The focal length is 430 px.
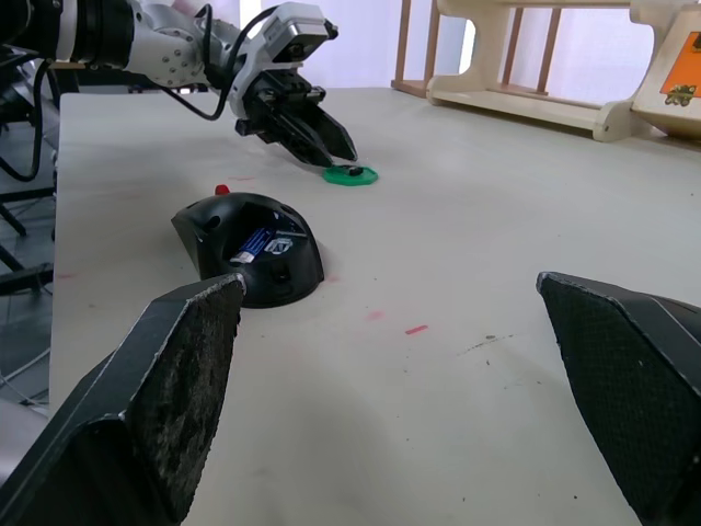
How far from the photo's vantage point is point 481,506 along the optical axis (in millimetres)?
112

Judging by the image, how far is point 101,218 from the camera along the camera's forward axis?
0.267m

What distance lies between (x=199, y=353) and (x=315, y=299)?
0.417 ft

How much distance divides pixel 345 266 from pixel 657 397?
0.175 metres

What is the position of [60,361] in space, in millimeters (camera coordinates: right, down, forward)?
(-105, 36, 154)

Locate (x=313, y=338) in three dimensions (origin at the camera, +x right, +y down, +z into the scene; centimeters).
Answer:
(-1.5, 3.2, 17.6)

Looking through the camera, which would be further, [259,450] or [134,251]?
[134,251]

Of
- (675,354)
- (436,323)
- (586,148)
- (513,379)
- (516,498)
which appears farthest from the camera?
(586,148)

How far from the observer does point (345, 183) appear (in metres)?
0.345

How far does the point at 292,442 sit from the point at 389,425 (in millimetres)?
31

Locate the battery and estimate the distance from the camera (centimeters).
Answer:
(253, 244), 20.7 centimeters

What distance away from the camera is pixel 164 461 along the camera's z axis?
6.2 centimetres

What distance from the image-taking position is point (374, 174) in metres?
0.361

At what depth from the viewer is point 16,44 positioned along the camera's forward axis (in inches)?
12.53

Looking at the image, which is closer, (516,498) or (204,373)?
(204,373)

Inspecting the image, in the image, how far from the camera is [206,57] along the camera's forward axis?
385 millimetres

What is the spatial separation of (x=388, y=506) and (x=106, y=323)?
0.436 ft

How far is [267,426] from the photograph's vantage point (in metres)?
0.132
